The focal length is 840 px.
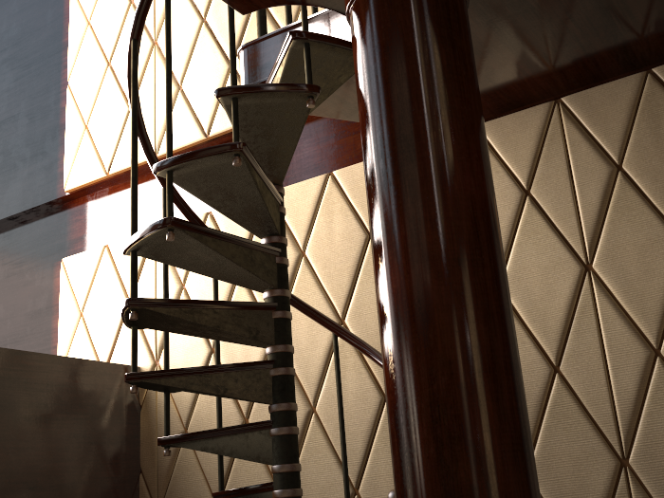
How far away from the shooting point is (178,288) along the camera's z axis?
352 centimetres

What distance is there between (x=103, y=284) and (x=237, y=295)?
78cm

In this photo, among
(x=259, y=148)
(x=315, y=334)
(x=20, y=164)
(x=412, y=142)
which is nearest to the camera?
(x=412, y=142)

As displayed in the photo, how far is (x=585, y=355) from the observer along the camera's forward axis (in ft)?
8.34

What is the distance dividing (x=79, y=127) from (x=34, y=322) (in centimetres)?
96

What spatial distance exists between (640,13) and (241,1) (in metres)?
1.16

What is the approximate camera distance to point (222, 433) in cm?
249

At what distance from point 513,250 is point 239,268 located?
919 mm

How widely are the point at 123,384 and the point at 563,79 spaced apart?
207 centimetres

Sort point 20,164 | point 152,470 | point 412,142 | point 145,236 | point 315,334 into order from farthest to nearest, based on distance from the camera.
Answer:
point 20,164 → point 152,470 → point 315,334 → point 145,236 → point 412,142

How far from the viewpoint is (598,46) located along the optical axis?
258cm

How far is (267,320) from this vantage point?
247cm

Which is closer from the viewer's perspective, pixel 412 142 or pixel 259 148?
pixel 412 142

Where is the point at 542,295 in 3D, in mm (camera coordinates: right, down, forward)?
(666, 147, 2654)

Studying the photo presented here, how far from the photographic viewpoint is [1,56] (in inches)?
185

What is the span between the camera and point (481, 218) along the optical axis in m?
1.89

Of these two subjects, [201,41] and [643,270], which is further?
[201,41]

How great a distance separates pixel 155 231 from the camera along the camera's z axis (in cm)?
225

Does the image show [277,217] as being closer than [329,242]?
Yes

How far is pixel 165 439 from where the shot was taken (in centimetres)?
259

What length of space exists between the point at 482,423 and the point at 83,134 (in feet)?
9.74

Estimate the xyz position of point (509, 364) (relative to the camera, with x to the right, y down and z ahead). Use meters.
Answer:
(0.38, 0.25, 1.80)

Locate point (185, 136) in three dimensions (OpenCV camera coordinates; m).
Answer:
(-0.64, -0.50, 3.70)
